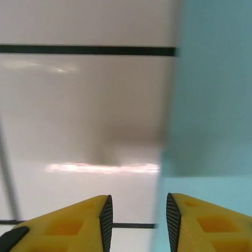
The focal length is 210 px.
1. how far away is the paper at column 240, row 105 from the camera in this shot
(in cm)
9.9 cm
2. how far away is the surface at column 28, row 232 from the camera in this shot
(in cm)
6.2 cm
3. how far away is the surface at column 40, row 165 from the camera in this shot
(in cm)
11.6 cm
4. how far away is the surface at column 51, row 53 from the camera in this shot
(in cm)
9.5 cm
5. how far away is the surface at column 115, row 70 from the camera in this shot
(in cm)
9.6 cm
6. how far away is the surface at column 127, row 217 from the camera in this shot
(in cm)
12.6 cm
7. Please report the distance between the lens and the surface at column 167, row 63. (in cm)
9.4 cm
